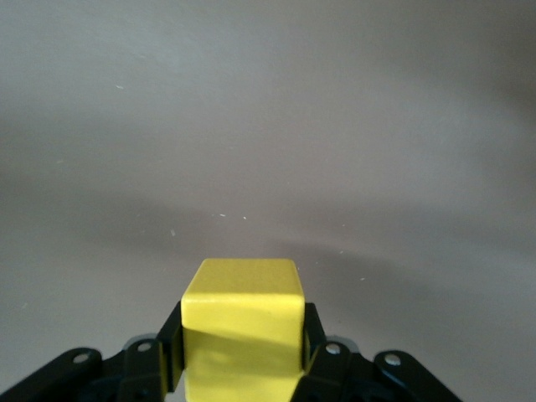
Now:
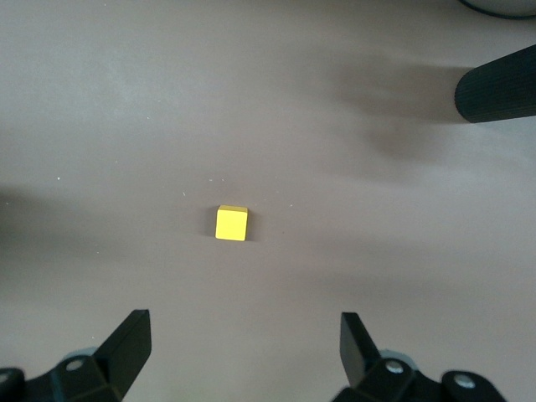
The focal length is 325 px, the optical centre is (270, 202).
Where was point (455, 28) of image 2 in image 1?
out of view
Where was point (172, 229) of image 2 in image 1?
[147, 288]
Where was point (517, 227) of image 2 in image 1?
out of view
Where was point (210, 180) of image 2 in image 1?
[221, 215]
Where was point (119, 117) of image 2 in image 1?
[67, 80]
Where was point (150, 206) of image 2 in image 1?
[112, 244]
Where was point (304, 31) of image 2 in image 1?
out of view
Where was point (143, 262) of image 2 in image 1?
[95, 331]
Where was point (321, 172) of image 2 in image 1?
[429, 230]
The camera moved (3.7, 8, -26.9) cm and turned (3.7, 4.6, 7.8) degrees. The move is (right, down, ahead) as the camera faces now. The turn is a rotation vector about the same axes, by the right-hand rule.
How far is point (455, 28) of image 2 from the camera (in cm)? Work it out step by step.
Match in image 1: out of view, so can't triangulate
Depth ≈ 55.1 cm
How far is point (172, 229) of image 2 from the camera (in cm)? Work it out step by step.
Match in image 1: (147, 288)
Lens distortion: small
With the camera's turn undone = (147, 288) rotated by (-3.7, -4.6, -7.8) degrees = (128, 333)
Parallax in y = 333 − 229 = 104 px
Pixels from centre = 333 − 202 = 131 px
Depth = (focal length × move down − pixels from centre × move ahead) ÷ parallax = (325 × 8 − 131 × (-26.9)) ÷ 104 = (2600 − (-3523.9)) ÷ 104 = 6123.9 ÷ 104 = 58.9 cm
